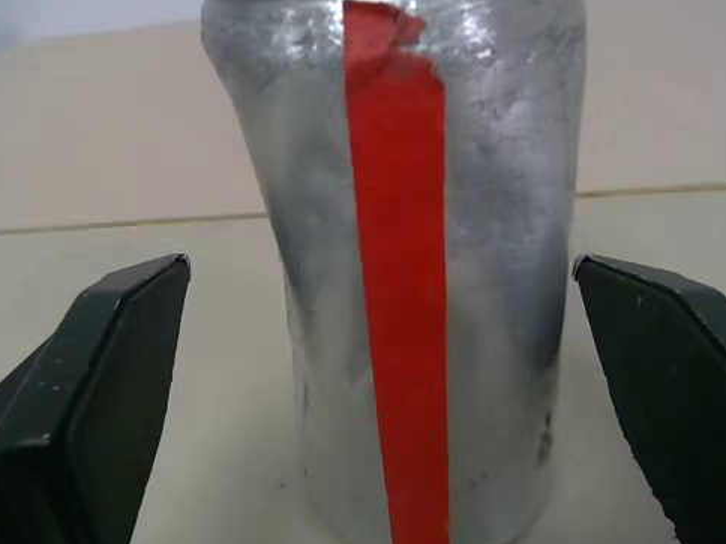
(1) What distance separates pixel (279, 535) from the camera?
Solution: 4.7 inches
(2) Next: pixel (291, 167) or pixel (534, 406), which is closer to the camera?
Solution: pixel (291, 167)
(3) Tell me how far into the scene pixel (495, 156) sits, measured from the camera.
Solution: 2.9 inches
